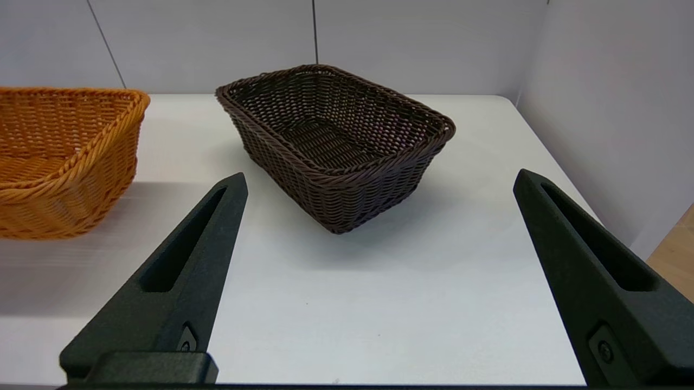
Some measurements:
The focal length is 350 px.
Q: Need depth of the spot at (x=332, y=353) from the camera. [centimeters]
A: 27.3
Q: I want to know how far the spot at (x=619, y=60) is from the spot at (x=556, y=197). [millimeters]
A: 421
